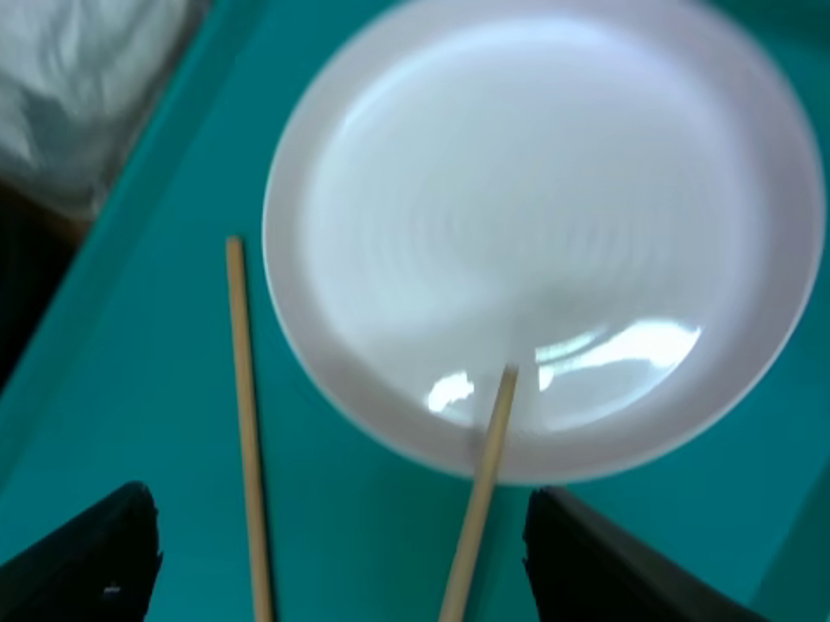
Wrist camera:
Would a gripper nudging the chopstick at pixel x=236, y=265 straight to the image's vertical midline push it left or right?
right
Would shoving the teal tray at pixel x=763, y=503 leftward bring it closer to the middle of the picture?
yes
